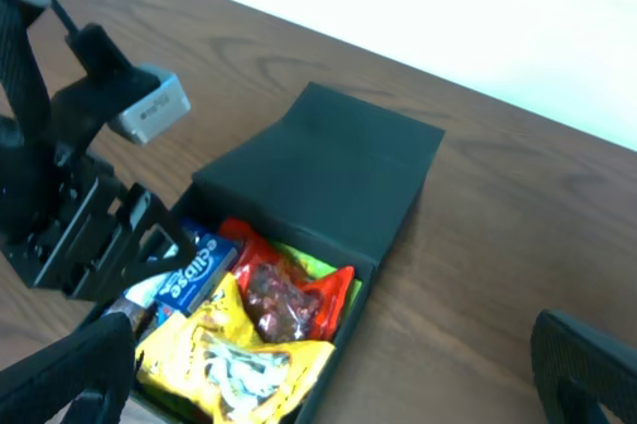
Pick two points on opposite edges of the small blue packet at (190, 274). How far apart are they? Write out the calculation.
Physical size ≈ 7.5 cm
Edge pixels: (174, 308), (211, 233)
Size in pixels = √((211 - 174)² + (308 - 233)²) = 84 px
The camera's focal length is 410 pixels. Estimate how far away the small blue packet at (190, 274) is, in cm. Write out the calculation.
Distance = focal length · physical size / size in pixels = 410 · 7.5 / 84 = 36.6 cm
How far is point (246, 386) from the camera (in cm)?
30.9
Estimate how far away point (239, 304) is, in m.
0.355
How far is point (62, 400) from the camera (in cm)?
7.3
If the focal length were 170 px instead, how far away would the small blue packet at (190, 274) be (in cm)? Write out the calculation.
Distance = focal length · physical size / size in pixels = 170 · 7.5 / 84 = 15.2 cm
